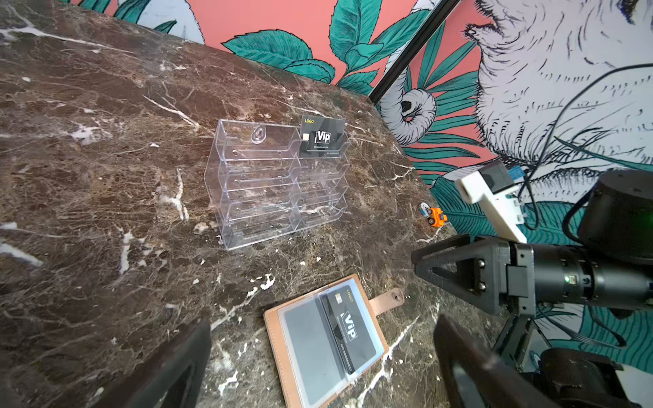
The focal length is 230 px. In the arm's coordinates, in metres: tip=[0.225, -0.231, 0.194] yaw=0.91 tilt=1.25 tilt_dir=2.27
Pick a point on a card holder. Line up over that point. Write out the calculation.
Card holder: pixel (311, 353)
Spot straight below the gripper: (219, 374)
Gap right in the image ≈ 0.092 m
Gap up in the image ≈ 0.022 m
Image right, in the arm's axes = (cos(yaw), sin(yaw)) = (cos(0.91), sin(0.91)) = (0.614, 0.790)
Image up, in the arm's axes = (-sin(yaw), cos(yaw)) = (-0.790, 0.614)
Move = gap right × image right + gap up × image up = 0.092 × (0.614, 0.790) + 0.022 × (-0.790, 0.614) = (0.039, 0.086) m
Goal = tip + move = (0.225, -0.231) + (0.039, 0.086) = (0.264, -0.145) m
Length of the move = √(0.039² + 0.086²) = 0.094 m
Lined up before the move (within 0.02 m)? 0.094 ≥ 0.02, so no
